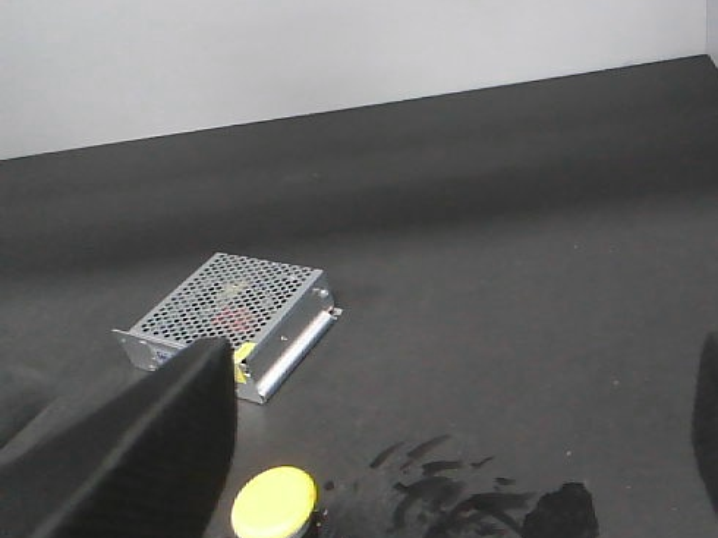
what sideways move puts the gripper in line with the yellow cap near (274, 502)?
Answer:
left: 9 centimeters
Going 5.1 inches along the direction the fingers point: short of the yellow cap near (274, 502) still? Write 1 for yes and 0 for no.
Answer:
1
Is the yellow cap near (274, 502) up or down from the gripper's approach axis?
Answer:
down
